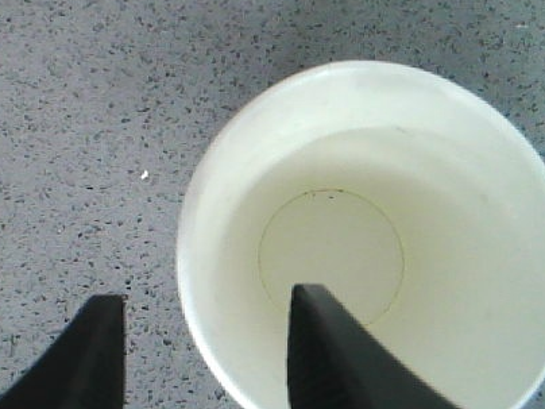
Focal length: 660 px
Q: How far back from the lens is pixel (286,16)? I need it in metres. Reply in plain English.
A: Pixel (286,16) appears at a camera distance of 0.297 metres.
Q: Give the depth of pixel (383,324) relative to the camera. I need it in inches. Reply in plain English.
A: Pixel (383,324) is at a depth of 9.7 inches.
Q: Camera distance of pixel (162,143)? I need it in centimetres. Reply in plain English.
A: Pixel (162,143) lies at roughly 28.1 centimetres from the camera.
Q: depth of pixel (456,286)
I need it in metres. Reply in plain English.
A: The camera is separated from pixel (456,286) by 0.200 metres.
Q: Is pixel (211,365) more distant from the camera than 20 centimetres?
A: no
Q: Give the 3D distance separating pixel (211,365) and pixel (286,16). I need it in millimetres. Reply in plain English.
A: Pixel (211,365) and pixel (286,16) are 189 millimetres apart.
